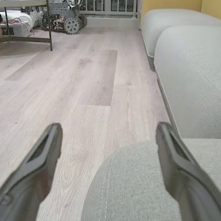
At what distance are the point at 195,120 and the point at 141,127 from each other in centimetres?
40.6

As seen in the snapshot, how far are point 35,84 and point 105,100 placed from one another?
0.501 metres

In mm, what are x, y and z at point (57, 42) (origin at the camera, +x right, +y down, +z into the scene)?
(-575, -741, 2522)

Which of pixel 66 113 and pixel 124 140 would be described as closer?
pixel 124 140

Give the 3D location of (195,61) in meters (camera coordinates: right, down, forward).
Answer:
(0.302, -0.175, 0.833)

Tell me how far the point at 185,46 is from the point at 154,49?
2.186ft

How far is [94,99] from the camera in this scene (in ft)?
4.291

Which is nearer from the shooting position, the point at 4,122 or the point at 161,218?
the point at 161,218

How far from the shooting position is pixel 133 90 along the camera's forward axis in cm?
141.9

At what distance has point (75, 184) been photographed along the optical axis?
0.774m

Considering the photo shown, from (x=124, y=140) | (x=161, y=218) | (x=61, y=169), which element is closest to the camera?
(x=161, y=218)

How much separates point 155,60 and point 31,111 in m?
0.808

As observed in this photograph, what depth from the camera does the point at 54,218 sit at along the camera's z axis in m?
0.667

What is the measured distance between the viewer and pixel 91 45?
7.929 feet

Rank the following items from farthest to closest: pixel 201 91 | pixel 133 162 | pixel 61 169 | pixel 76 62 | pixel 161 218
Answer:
pixel 76 62 > pixel 61 169 > pixel 201 91 > pixel 133 162 > pixel 161 218

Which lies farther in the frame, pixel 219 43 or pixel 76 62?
pixel 76 62

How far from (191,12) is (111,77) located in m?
1.022

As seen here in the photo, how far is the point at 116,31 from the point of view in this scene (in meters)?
3.111

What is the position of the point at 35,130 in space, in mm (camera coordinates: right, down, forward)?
(-328, 88, 1041)

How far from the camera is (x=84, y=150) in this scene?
0.925 meters

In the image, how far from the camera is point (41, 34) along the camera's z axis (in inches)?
113.21

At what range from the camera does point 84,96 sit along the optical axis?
134.1cm

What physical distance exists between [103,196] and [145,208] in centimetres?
6.2
